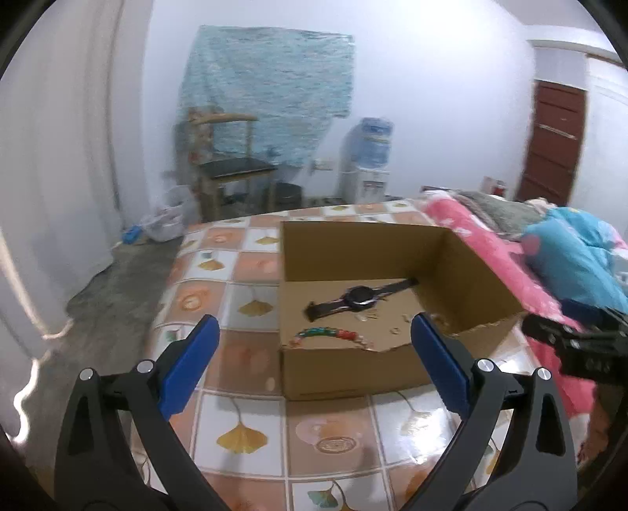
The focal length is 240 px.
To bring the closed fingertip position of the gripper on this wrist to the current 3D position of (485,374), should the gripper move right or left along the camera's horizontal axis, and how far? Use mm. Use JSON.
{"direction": "right", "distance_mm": 56}

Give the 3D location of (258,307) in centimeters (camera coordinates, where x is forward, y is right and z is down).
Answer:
(35.2, -8.8, 8.8)

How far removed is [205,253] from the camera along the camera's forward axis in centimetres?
45.2

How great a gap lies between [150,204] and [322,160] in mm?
1351

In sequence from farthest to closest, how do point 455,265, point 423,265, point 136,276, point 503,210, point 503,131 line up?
1. point 503,131
2. point 136,276
3. point 503,210
4. point 423,265
5. point 455,265

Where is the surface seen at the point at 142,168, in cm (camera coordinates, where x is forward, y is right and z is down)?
(115.0, -108.4, -51.1)

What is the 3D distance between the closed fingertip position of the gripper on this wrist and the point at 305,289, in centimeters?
26.5

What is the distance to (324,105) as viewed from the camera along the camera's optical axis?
1632 mm

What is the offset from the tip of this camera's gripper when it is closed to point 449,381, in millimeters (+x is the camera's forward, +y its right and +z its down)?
(-64, 48, 12)

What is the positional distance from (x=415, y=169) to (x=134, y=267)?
226.1cm

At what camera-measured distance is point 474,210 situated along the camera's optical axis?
2.234 feet

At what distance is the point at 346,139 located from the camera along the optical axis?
179.7 cm

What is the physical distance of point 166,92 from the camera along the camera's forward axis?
1.178 metres

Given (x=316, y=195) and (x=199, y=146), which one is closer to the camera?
(x=199, y=146)

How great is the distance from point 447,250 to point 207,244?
0.480 metres

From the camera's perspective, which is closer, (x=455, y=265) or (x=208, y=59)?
(x=455, y=265)

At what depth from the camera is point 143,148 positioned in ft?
3.570

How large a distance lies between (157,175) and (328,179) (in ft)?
4.456

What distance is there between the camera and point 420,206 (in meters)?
0.764

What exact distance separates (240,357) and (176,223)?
1240 millimetres

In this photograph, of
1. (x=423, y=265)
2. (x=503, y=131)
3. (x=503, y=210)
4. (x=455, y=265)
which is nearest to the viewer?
(x=455, y=265)

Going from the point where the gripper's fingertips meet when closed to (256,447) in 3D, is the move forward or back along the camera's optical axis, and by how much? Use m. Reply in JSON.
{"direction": "forward", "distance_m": 0.048}

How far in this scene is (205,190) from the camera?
1.469 meters

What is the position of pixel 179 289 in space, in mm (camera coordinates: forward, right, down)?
(360, -232, 67)

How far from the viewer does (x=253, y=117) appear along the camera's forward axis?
1371 millimetres

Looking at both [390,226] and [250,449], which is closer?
[250,449]

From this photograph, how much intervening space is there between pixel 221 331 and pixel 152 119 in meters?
1.550
